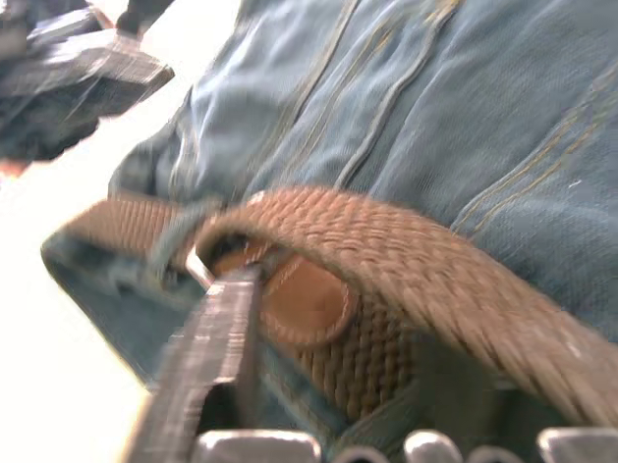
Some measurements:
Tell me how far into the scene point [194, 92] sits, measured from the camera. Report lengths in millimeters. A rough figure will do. 305 millimetres
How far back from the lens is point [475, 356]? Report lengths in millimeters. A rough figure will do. 67 millimetres
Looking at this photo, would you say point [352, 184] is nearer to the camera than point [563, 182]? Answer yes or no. no
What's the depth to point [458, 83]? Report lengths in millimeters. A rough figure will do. 145 millimetres
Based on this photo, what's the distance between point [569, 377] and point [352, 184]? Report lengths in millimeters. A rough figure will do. 101 millimetres
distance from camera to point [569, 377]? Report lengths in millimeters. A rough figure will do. 61 millimetres
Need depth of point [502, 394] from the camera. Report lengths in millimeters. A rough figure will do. 64 millimetres
